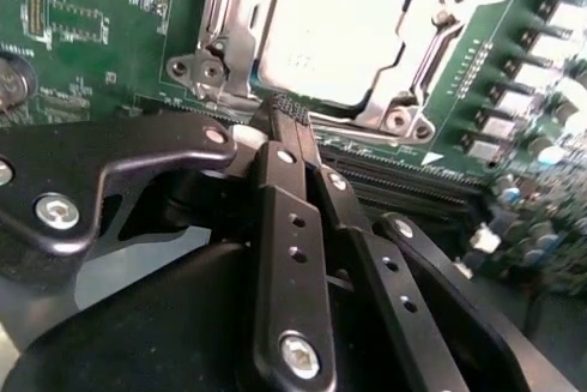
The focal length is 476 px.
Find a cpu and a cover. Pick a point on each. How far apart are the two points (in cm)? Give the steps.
Cpu: at (334, 33), depth ≈ 15.4 cm
Cover: at (228, 5), depth ≈ 15.4 cm
Difference in the image plane ≈ 3.6 cm
Depth difference = 15.4 − 15.4 = 0.0 cm
Straight-line distance = √(difference in the image plane² + depth difference²) = √(3.6² + 0.0²) = 3.6 cm
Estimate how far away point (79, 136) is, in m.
0.092
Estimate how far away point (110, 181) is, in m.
0.089
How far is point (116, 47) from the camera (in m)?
0.174
